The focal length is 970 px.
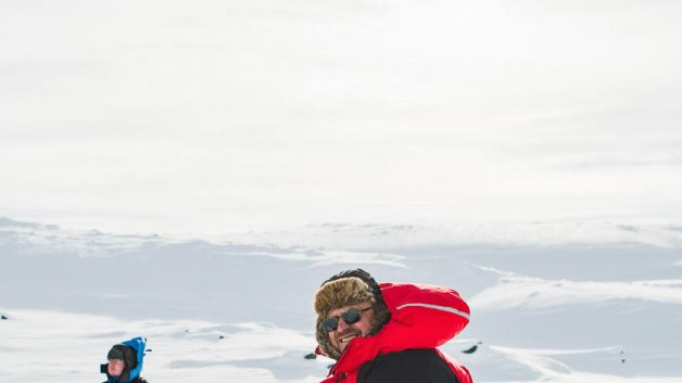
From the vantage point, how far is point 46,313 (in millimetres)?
37641

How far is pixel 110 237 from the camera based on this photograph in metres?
63.0

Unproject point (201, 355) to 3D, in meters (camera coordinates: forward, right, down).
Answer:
(25.11, -3.69, 4.33)

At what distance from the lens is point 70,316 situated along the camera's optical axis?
37050 millimetres

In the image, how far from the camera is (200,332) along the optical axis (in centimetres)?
3014

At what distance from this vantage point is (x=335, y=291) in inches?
142

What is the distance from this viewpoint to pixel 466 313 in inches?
138

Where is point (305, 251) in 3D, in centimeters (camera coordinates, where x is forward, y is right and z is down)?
(6164, -228, 384)

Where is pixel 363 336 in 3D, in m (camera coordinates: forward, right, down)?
(3.54, 0.08, 0.54)

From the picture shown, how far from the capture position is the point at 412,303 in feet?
11.3

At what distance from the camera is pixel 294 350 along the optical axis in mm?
25509

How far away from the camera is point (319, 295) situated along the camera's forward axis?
369cm
